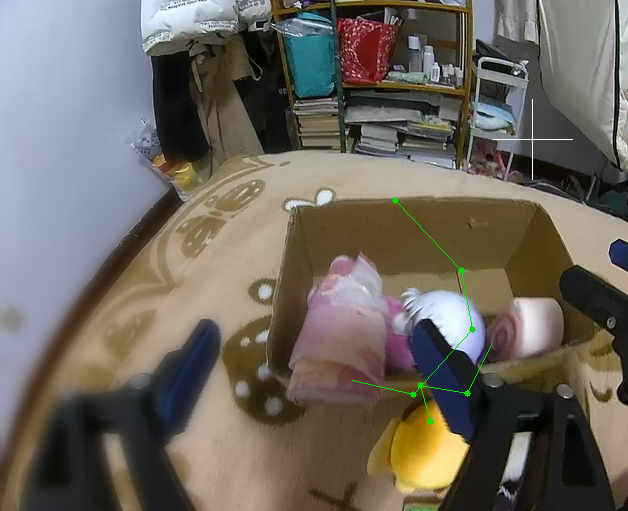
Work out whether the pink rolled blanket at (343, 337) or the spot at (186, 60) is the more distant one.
the spot at (186, 60)
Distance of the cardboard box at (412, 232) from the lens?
25.2 centimetres
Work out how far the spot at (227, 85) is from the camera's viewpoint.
87.7 centimetres
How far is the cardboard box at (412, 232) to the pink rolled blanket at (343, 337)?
15.1 centimetres
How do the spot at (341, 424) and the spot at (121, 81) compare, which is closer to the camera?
the spot at (341, 424)
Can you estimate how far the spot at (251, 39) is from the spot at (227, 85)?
24.3 centimetres
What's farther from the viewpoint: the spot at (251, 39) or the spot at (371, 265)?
the spot at (251, 39)
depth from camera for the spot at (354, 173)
46.7 centimetres
